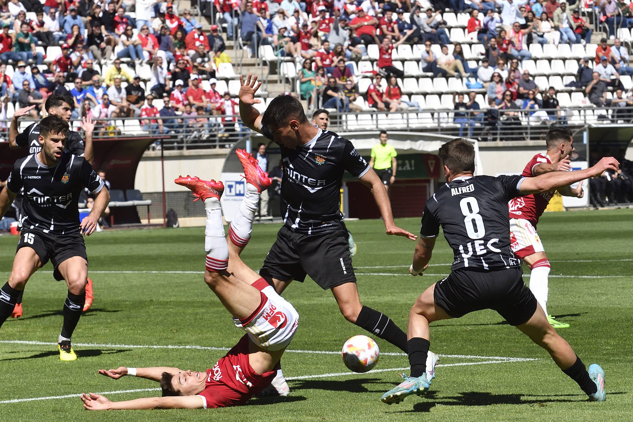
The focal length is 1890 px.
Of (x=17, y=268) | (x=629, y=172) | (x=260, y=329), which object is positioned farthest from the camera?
(x=629, y=172)

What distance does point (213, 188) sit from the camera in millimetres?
12352

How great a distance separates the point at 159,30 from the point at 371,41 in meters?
8.91

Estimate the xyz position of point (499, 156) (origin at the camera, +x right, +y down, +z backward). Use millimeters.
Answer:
(6046, -1803, -62500)

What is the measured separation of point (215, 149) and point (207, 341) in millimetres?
39942

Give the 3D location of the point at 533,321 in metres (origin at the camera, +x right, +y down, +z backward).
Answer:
(1.38, 0.70, -12.00)

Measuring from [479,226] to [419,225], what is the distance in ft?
115

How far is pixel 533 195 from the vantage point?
1942 cm

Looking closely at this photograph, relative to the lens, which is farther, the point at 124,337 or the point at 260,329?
the point at 124,337

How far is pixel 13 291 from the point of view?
671 inches

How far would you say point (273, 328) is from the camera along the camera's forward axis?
12.4 metres

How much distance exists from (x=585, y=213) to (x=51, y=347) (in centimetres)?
4101

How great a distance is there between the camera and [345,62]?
212ft

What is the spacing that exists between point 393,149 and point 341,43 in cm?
1783

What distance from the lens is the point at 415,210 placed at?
61219mm

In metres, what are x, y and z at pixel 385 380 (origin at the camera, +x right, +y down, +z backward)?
(0.53, 1.29, -14.37)

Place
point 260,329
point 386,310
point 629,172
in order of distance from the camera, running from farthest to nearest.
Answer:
1. point 629,172
2. point 386,310
3. point 260,329

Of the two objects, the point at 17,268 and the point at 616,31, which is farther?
the point at 616,31

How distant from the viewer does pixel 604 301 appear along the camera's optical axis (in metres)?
22.5

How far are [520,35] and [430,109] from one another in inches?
505

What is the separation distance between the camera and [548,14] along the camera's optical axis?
76.5 metres

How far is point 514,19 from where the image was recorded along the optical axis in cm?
7544

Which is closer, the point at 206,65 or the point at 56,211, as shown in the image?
the point at 56,211
